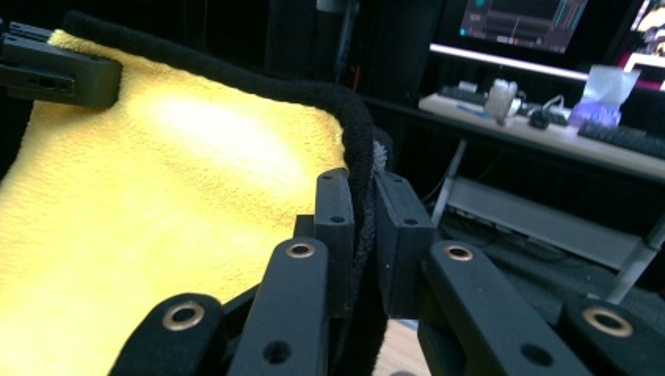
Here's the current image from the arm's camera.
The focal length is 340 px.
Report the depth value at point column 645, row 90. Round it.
Roughly 1.12 m.

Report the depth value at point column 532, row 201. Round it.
Roughly 1.41 m.

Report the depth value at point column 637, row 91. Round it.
Roughly 1.14 m.

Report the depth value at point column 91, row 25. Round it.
Roughly 0.15 m.

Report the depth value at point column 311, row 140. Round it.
Roughly 0.11 m.

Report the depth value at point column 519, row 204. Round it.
Roughly 1.42 m.

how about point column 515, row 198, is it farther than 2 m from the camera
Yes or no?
No.

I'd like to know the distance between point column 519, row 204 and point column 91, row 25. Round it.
Roughly 1.56 m.

